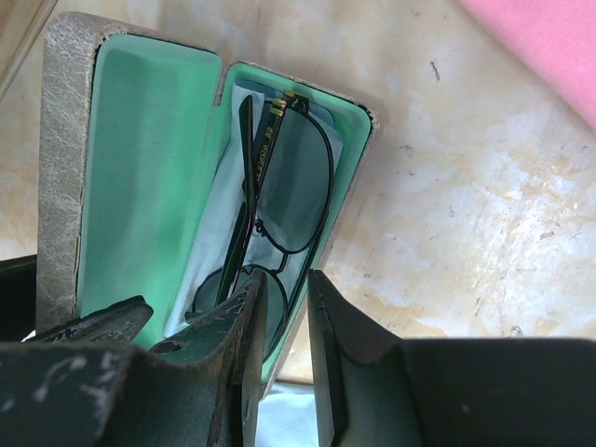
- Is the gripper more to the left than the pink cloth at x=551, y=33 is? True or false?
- True
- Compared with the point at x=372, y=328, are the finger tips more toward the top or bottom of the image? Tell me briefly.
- The finger tips are nearer the top of the image than the point at x=372, y=328.
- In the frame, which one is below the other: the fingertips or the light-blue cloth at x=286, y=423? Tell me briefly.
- In the frame, the light-blue cloth at x=286, y=423 is below the fingertips.
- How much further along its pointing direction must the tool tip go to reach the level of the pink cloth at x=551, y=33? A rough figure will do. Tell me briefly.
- Estimated 3 cm.
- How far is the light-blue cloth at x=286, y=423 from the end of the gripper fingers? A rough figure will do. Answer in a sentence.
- It's 11 cm.
